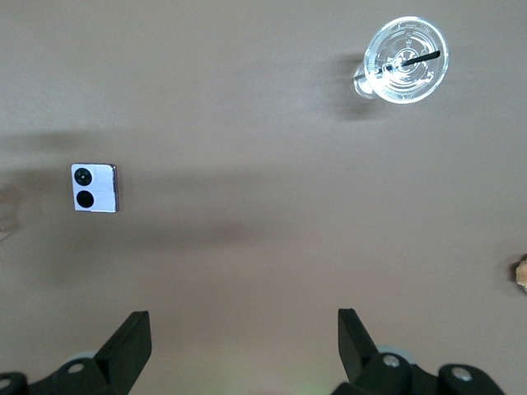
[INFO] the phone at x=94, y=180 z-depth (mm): 551
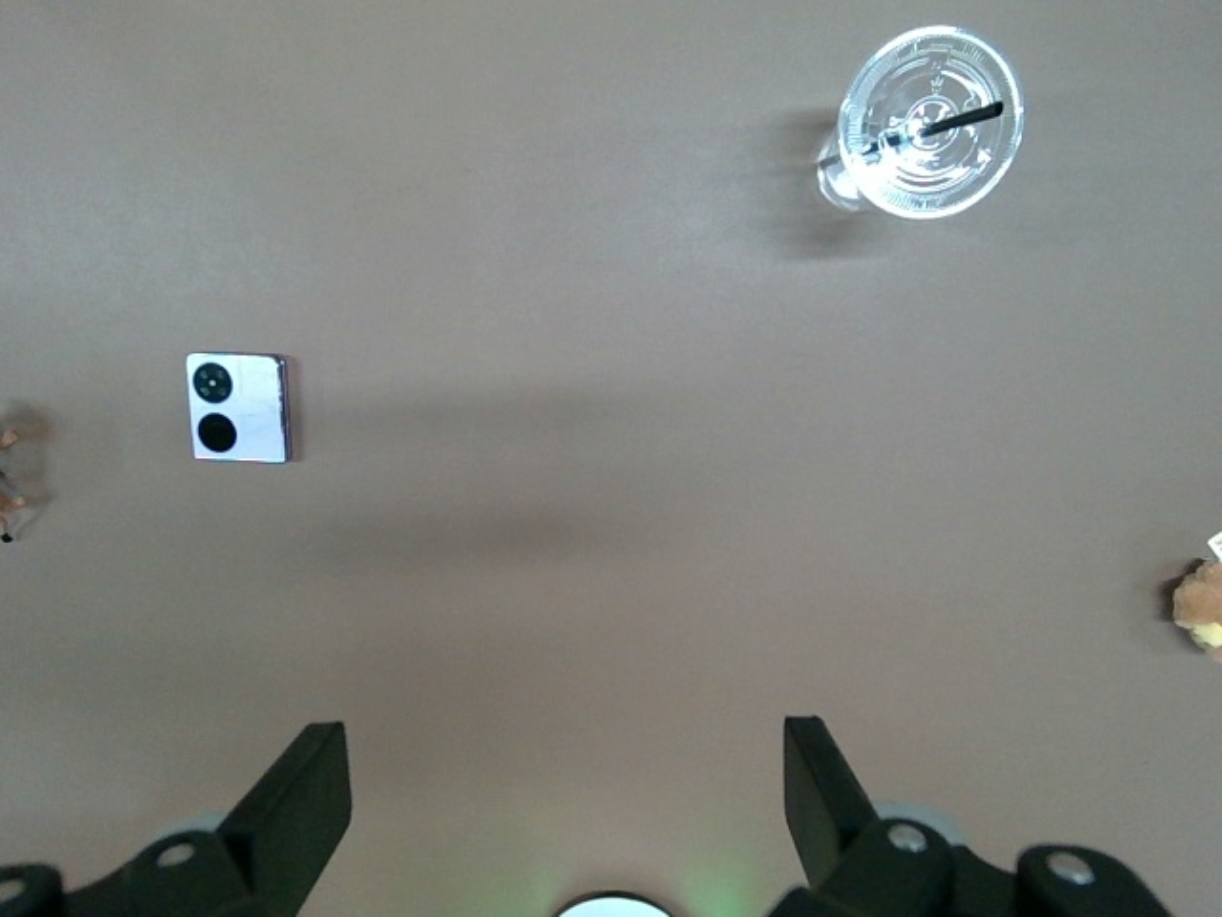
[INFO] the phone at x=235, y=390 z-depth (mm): 573
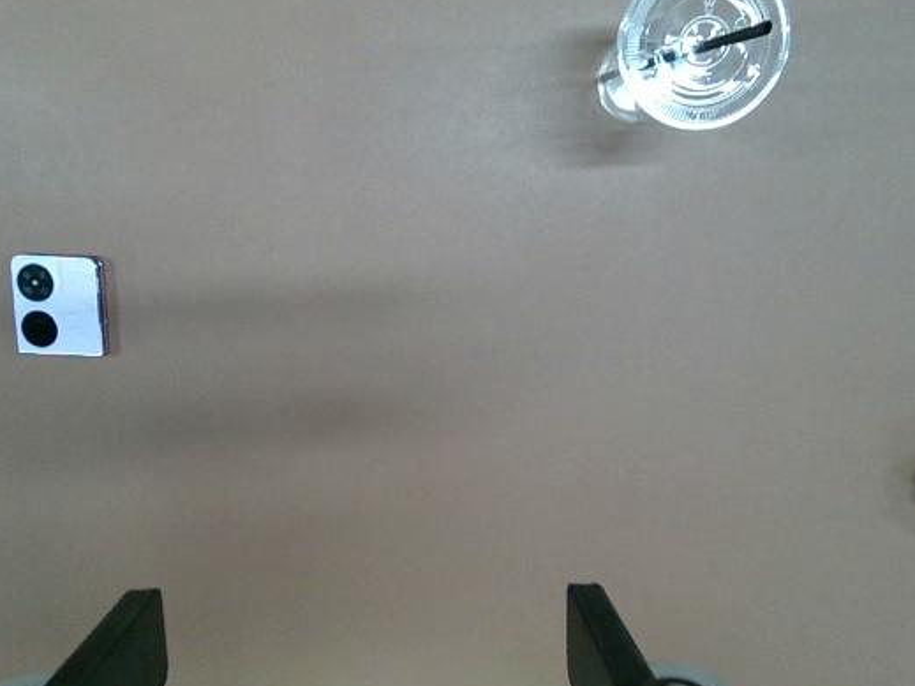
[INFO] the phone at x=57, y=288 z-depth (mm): 568
